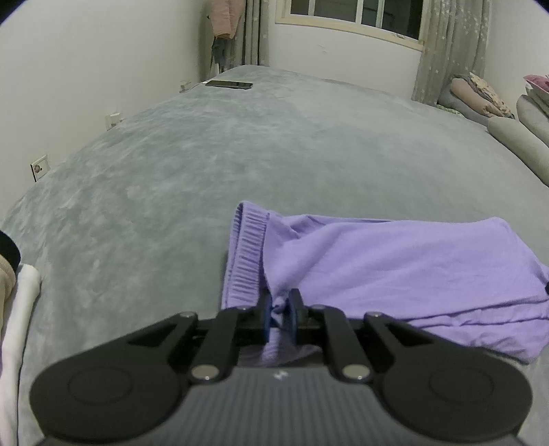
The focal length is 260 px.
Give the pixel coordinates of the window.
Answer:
(357, 15)

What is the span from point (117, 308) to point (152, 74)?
1752mm

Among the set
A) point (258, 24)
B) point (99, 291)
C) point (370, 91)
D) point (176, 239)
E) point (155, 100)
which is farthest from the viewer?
point (258, 24)

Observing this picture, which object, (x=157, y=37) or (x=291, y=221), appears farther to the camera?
(x=157, y=37)

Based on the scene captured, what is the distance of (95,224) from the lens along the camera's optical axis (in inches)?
8.04

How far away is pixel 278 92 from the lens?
732 millimetres

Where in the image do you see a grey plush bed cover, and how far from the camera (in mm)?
[213, 161], 318 mm

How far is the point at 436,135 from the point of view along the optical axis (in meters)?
0.595

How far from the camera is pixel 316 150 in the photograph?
1.236 feet

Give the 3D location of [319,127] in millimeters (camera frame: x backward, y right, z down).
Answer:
(-473, 79, -214)

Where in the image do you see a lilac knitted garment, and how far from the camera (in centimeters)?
(394, 270), 18.2 centimeters

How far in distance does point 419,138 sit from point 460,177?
189 mm

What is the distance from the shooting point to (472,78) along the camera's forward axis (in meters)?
1.417

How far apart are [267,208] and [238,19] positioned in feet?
7.201

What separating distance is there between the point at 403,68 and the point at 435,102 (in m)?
0.454

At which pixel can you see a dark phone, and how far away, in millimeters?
[229, 84], 782 millimeters

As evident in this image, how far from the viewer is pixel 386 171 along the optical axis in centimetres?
35.0

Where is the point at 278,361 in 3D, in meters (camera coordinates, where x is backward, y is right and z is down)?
(-0.131, -0.001, 0.071)

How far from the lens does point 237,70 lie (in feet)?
3.539

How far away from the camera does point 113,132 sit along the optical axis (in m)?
0.379

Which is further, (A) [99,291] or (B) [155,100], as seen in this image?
(B) [155,100]
